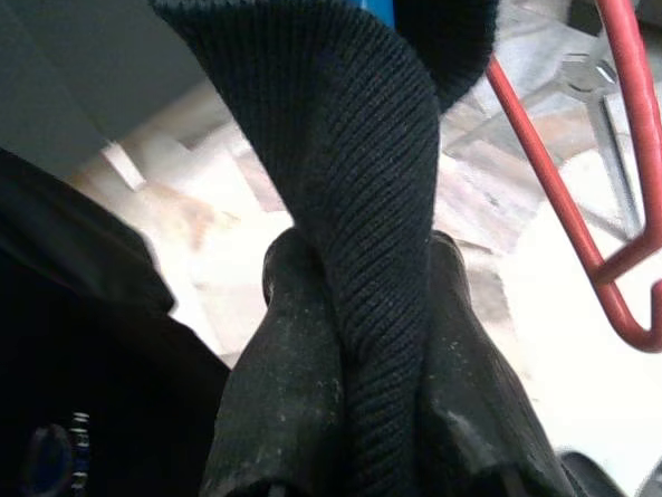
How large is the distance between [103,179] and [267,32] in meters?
1.002

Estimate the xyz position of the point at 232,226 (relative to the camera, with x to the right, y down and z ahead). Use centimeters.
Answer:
(-19.7, -4.4, 90.4)

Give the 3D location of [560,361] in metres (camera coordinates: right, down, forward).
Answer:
(0.369, 0.181, 0.715)

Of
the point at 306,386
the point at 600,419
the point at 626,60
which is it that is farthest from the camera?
the point at 600,419

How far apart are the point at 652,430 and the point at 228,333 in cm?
67.1

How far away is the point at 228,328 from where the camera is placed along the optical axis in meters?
0.793

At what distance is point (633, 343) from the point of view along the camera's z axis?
0.137 meters

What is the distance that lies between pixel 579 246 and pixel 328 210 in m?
0.130

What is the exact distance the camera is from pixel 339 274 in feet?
0.200

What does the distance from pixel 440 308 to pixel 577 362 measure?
0.769 m

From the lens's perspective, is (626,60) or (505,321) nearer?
(626,60)

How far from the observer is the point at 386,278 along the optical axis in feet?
0.192

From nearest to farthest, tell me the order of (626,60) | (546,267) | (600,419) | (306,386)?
(306,386) → (626,60) → (600,419) → (546,267)

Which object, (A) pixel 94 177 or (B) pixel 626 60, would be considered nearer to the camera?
(B) pixel 626 60

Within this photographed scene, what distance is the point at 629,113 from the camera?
126mm

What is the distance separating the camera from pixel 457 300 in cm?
6.6

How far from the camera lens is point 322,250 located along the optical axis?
0.212 ft

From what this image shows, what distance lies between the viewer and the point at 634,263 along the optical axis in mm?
137

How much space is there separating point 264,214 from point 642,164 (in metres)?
0.816

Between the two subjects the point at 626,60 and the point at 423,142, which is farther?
the point at 626,60

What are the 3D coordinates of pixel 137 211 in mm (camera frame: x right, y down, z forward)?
(-412, -78, 948)

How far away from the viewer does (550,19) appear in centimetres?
113.4

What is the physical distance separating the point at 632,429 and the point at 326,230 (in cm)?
78.5
